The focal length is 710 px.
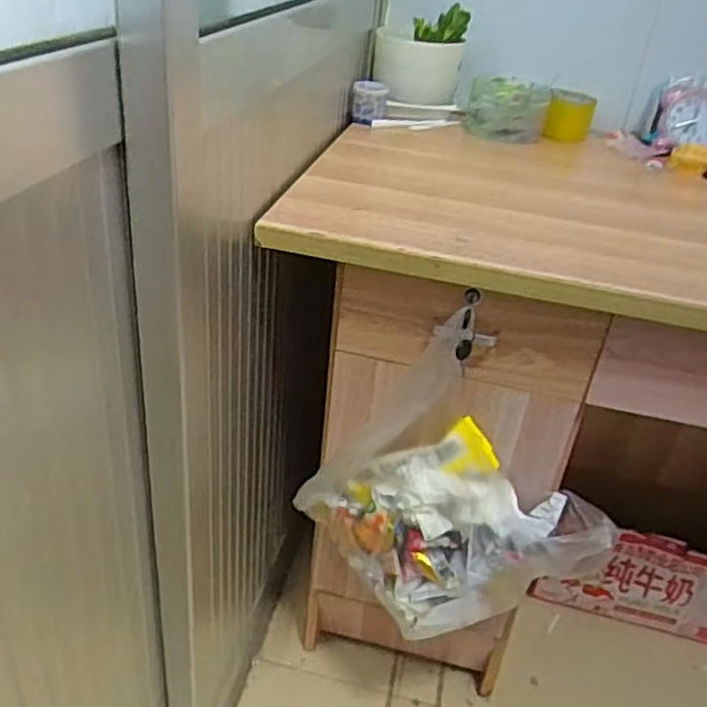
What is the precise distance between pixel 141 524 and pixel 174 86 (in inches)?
15.57

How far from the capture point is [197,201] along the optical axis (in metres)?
0.552

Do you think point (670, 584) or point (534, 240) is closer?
point (534, 240)

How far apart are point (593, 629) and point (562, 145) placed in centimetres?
81.2

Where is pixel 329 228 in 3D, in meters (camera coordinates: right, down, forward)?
(-0.024, -0.126, 0.714)

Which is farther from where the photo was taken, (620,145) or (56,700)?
(620,145)

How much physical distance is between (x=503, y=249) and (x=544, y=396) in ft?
0.560

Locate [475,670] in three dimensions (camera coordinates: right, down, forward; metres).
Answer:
(0.182, 0.475, 1.058)

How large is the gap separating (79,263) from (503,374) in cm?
45.3

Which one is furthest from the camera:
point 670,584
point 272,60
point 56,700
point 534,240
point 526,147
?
point 670,584

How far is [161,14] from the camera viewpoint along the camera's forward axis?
1.440 feet

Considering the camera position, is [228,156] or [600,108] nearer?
[228,156]

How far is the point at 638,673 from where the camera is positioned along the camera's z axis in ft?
3.932

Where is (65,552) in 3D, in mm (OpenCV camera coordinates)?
(-214, 148, 524)

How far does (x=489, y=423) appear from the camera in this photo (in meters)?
0.786

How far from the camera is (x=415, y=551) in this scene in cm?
79.8

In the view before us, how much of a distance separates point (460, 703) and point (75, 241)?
36.82 inches

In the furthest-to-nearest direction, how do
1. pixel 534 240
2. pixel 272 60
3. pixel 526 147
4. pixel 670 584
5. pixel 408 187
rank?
pixel 670 584 → pixel 526 147 → pixel 408 187 → pixel 534 240 → pixel 272 60

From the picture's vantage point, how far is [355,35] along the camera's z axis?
0.986 meters

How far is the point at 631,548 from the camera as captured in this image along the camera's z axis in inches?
45.92

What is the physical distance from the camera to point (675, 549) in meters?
1.121

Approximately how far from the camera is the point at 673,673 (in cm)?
117.7

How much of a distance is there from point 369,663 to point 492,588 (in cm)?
40.1
